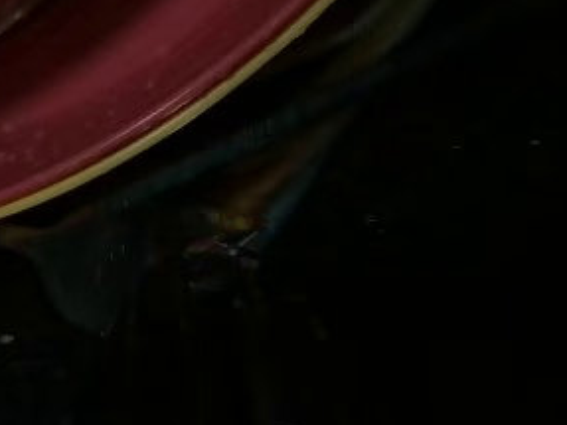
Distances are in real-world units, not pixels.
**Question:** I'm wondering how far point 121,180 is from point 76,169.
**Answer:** 14 mm

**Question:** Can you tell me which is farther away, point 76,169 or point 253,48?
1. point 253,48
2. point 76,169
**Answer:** 2

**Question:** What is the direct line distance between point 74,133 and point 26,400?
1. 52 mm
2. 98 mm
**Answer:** 1

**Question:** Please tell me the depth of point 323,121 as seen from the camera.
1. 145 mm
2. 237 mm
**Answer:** 1

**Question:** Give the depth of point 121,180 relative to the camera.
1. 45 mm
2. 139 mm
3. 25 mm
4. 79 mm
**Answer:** 2

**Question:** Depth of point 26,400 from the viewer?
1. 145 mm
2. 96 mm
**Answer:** 1

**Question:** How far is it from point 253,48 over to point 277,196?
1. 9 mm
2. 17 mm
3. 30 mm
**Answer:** 3

